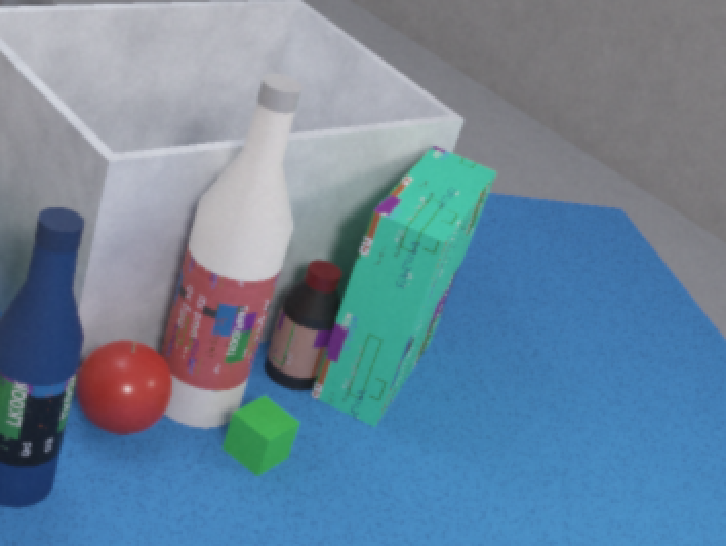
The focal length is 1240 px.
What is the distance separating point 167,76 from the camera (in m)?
1.223

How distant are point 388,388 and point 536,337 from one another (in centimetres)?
27.7

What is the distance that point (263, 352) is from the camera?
1135 mm

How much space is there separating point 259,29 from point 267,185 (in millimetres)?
393

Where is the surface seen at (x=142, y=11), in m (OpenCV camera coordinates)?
(-0.209, -0.248, 1.157)

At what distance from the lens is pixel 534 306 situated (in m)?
1.344

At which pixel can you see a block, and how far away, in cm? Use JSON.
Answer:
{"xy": [261, 436], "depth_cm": 97.6}

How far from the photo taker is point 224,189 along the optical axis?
928 mm

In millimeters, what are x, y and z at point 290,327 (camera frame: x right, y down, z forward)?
(-63, 47, 1071)

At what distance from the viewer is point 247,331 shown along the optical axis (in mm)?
980

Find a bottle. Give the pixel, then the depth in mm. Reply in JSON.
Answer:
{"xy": [304, 327], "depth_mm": 1065}

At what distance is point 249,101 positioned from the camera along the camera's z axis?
4.322ft

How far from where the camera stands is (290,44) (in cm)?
129.9

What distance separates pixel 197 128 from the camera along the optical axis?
1.291 metres
